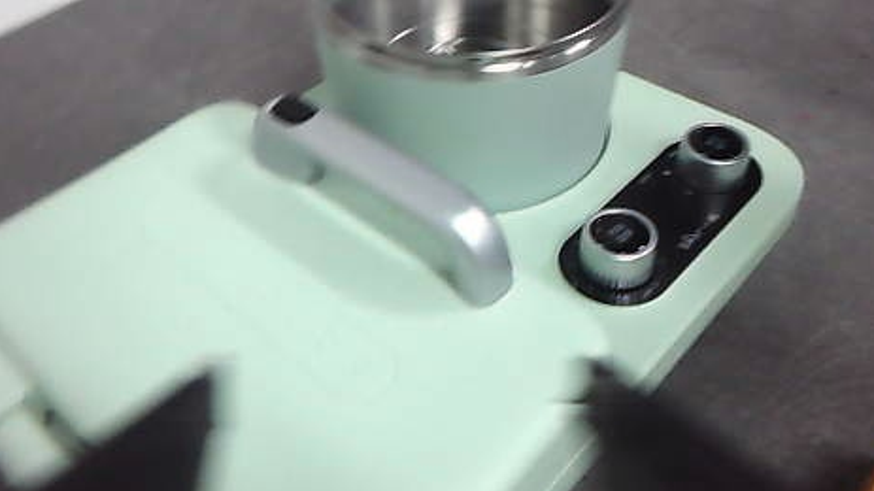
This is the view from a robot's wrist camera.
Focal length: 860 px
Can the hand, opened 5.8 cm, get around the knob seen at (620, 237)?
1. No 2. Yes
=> 2. Yes
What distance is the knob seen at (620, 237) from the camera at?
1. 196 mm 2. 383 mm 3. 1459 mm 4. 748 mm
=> 2. 383 mm
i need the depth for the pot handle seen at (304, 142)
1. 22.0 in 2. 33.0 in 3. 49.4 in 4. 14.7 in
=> 4. 14.7 in
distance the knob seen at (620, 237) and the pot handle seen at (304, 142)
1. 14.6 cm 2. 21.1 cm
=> 1. 14.6 cm
